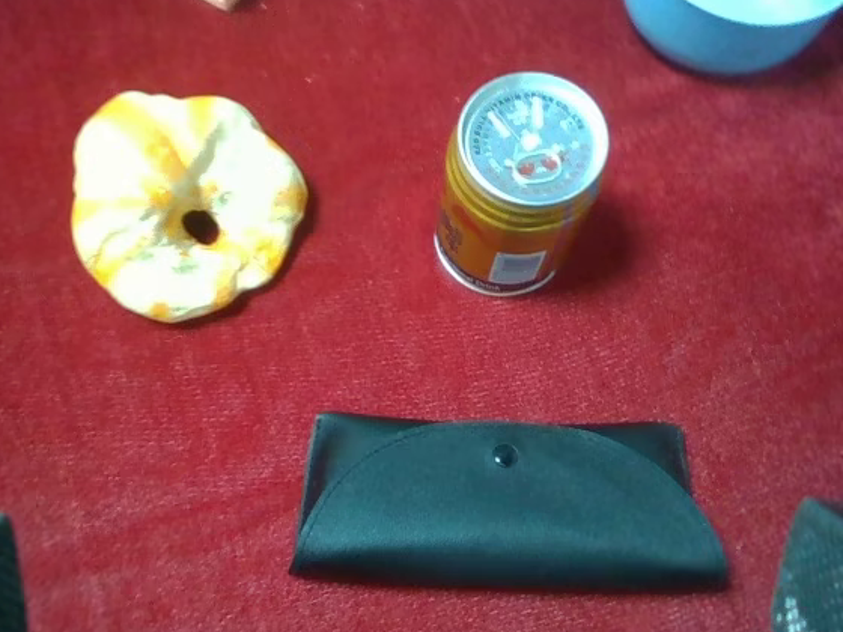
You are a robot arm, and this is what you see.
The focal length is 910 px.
how far r the fingers from the bowl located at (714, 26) -> ~385 mm
What's the lateral misalignment of the black leather-like pouch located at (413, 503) relative to the jaws? -> Right 15 mm
How far are the tips of the gripper jaws from the can? -> ~263 mm
What is the depth gap between the gripper fingertips and the black leather-like pouch, along the approach direction only? -> ~207 mm
